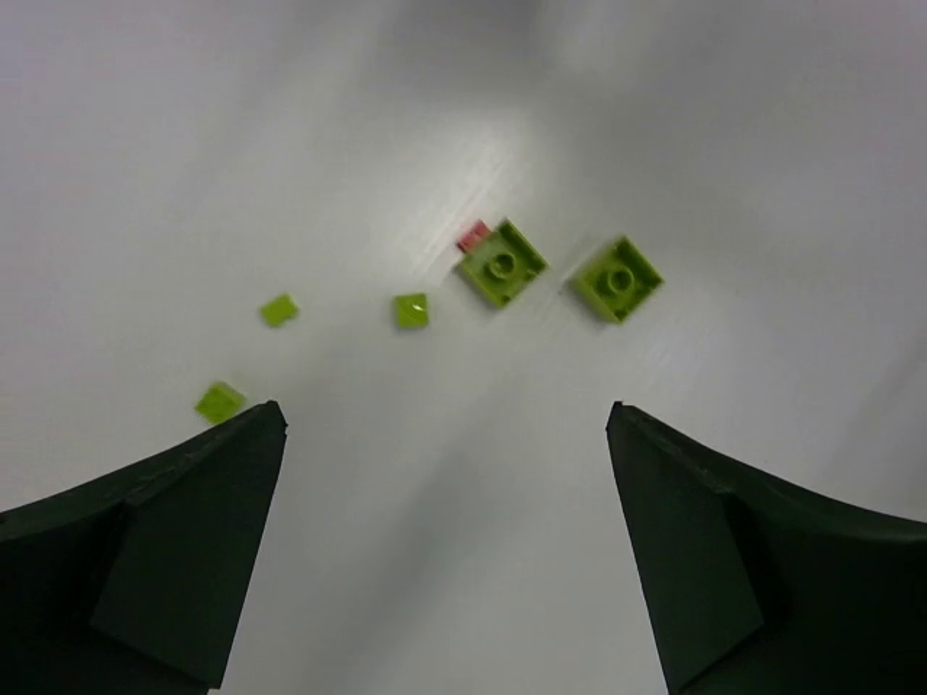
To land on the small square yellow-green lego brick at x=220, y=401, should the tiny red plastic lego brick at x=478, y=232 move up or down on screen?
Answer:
Down.
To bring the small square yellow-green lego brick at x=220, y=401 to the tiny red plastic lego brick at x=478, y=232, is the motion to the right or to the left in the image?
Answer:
Right.
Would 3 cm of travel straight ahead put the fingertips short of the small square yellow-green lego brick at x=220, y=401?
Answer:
Yep.
